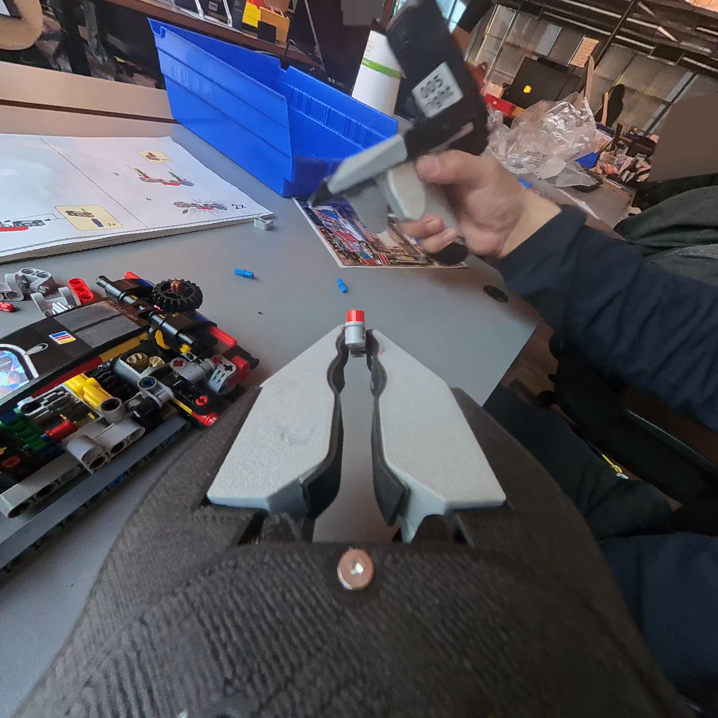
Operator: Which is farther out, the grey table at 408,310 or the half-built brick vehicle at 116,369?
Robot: Looks like the grey table.
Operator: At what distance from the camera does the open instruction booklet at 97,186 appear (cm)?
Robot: The camera is 27.3 cm from the open instruction booklet at 97,186.
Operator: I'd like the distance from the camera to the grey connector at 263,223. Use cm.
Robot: Roughly 31.4 cm from the viewpoint.
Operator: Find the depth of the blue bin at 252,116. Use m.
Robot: That's 0.351 m.
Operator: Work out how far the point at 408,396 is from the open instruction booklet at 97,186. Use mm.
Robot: Approximately 353 mm.
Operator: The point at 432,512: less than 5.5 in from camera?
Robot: Yes.
